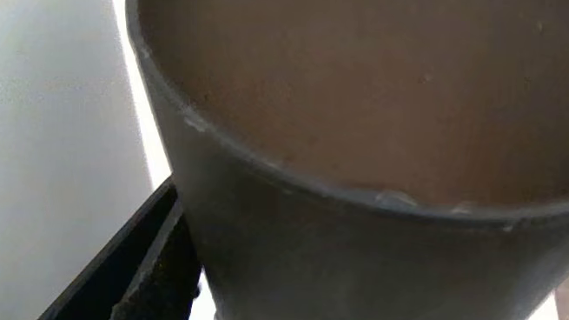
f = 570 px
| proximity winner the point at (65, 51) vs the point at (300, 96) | point at (65, 51) |
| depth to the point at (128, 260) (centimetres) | 13.3 |
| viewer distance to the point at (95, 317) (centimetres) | 12.1 |
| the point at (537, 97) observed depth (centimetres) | 14.0 |
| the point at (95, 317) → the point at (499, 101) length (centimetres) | 11.2 |
